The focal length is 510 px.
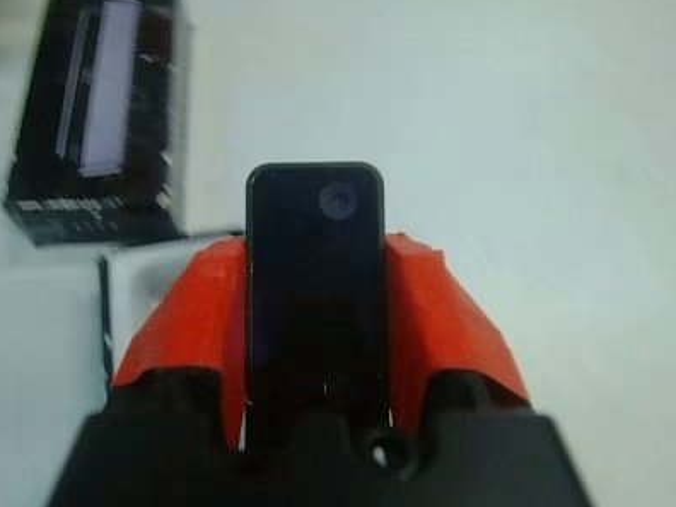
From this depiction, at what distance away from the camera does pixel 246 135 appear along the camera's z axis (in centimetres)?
21.7

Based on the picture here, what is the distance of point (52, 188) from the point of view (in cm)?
17.1

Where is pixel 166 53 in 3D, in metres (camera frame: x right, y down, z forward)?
(-0.069, -0.079, 0.207)

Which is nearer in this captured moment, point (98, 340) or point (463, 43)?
point (98, 340)

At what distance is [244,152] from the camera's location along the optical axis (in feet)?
0.698

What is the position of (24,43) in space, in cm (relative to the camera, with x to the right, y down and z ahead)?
(-14.2, -9.5, 23.1)

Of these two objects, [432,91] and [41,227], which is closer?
[41,227]

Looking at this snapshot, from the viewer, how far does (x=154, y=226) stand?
18.0 centimetres

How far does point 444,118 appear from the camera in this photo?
236 millimetres

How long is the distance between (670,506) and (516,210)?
117 mm

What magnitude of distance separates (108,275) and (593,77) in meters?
0.238

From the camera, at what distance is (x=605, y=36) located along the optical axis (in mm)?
275

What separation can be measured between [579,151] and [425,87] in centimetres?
7.4

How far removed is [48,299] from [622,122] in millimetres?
255

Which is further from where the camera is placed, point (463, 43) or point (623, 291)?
point (463, 43)

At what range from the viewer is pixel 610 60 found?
26.6cm

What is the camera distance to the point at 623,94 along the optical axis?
254 millimetres

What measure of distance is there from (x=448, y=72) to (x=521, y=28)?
0.054 metres

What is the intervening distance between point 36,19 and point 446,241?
214 mm

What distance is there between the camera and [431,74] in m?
0.249

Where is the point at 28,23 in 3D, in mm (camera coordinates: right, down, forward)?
(-144, -107, 238)
